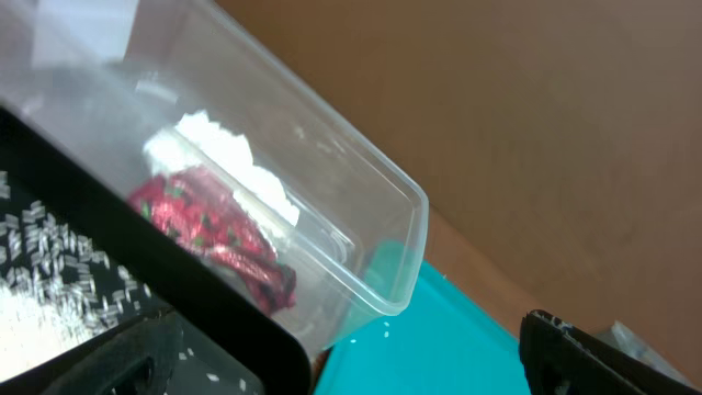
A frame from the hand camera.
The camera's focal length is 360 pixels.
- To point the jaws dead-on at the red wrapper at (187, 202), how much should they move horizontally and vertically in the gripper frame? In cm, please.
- 11.7 cm to the left, 4.1 cm down
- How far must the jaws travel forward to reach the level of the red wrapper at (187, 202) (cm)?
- 15.5 cm
